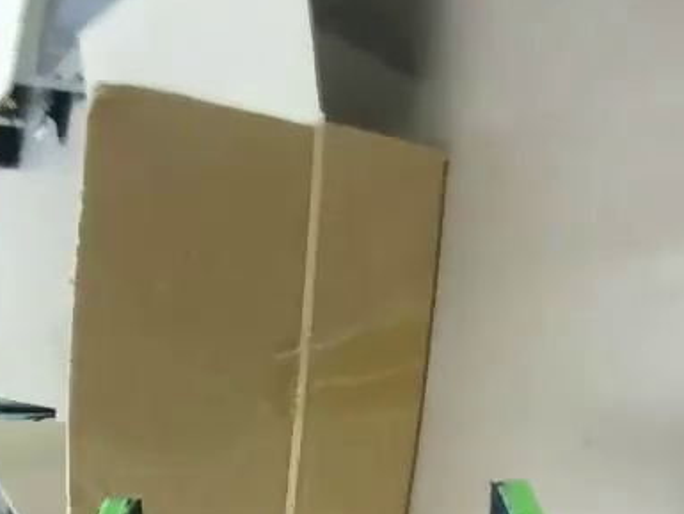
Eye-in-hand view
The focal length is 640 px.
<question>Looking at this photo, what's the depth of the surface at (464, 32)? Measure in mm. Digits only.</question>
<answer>387</answer>
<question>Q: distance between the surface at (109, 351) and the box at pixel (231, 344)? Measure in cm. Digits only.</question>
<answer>6.0</answer>
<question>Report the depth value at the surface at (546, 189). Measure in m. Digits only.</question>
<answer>0.340</answer>
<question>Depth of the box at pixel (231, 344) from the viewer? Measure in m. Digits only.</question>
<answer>0.300</answer>
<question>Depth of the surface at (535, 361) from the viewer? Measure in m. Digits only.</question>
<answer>0.338</answer>
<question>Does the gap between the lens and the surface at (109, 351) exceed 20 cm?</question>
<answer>Yes</answer>
